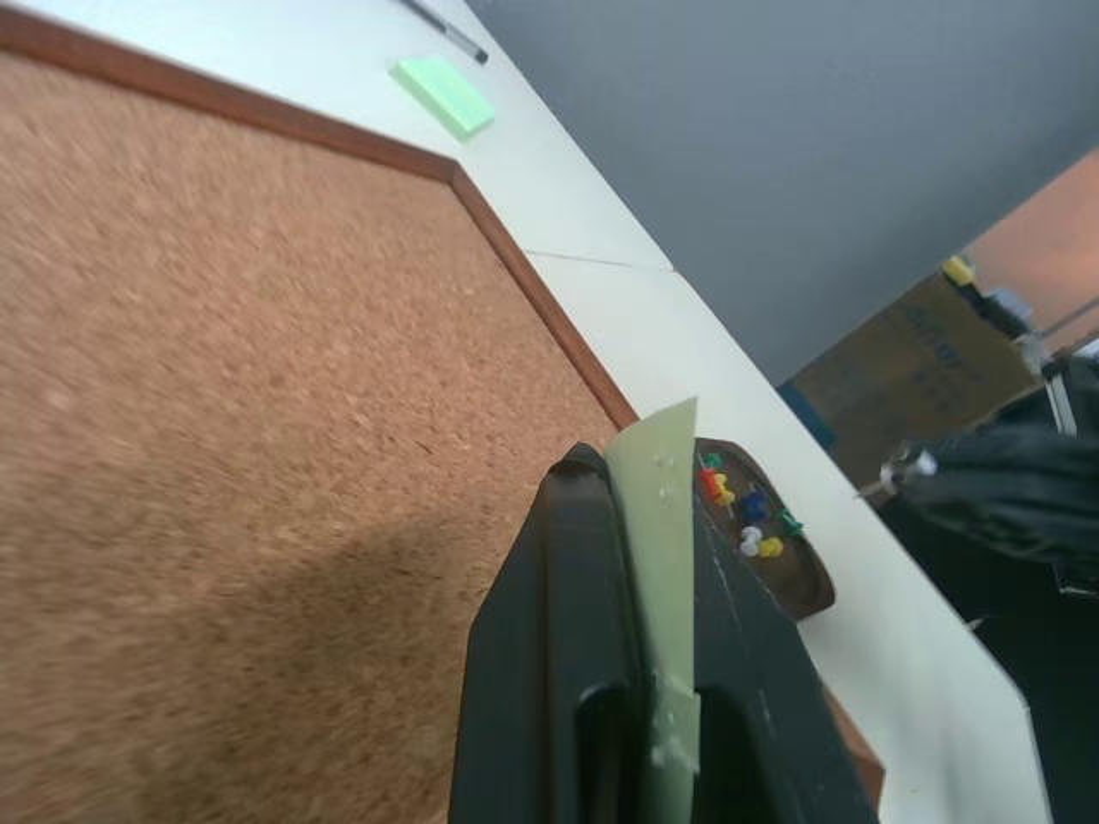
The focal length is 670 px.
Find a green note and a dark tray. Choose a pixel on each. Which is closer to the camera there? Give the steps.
Green note: at (433, 81), depth ≈ 37.9 cm
Dark tray: at (795, 575), depth ≈ 30.2 cm
Compare the depths: 30.2 < 37.9
Closer to the camera: dark tray
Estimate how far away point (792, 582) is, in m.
0.29
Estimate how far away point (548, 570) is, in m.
0.07
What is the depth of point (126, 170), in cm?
15.6
